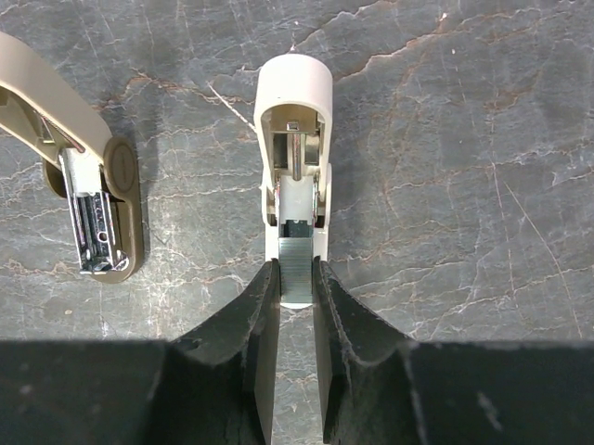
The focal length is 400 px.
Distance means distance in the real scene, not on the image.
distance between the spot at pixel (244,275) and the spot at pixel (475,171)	114 millimeters
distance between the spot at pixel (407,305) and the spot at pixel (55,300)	170 millimeters
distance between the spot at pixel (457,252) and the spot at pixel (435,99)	69 millimeters
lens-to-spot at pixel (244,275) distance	189 millimeters
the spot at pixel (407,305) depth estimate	188 millimeters
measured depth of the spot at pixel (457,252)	182 millimeters
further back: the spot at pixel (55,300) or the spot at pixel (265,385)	the spot at pixel (55,300)
